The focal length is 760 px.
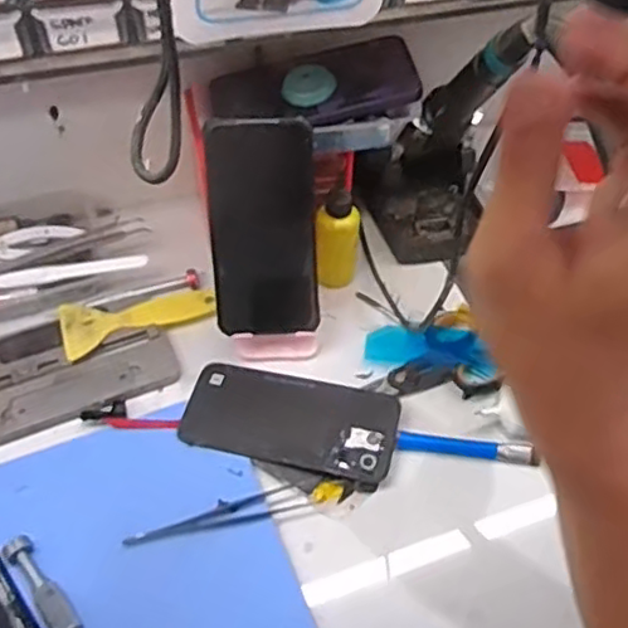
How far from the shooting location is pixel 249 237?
0.572 m

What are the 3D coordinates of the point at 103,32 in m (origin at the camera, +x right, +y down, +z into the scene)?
(-0.126, -0.173, 0.469)

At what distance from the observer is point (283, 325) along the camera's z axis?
0.598 m

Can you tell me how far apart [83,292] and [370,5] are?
434 millimetres

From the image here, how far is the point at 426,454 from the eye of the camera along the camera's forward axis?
1.884ft

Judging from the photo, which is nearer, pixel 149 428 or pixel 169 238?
pixel 149 428

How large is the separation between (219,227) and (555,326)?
1.183 feet

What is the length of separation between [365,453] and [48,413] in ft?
0.775

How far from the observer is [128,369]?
60.9 centimetres

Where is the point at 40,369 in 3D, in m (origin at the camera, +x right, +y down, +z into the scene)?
(-0.205, 0.041, 0.605)

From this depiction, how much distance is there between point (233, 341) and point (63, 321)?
0.438 feet

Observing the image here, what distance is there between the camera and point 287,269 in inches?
22.86

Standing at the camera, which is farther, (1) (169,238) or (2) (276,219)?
(1) (169,238)

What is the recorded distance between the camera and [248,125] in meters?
0.546

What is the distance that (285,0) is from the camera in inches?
10.57

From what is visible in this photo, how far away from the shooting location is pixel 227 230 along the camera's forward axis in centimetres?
57.0

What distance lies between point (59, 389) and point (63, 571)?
0.141 meters

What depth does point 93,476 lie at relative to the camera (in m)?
0.560

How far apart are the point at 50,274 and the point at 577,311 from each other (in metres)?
0.501

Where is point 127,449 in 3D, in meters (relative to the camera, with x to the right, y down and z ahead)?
(-0.132, 0.097, 0.571)
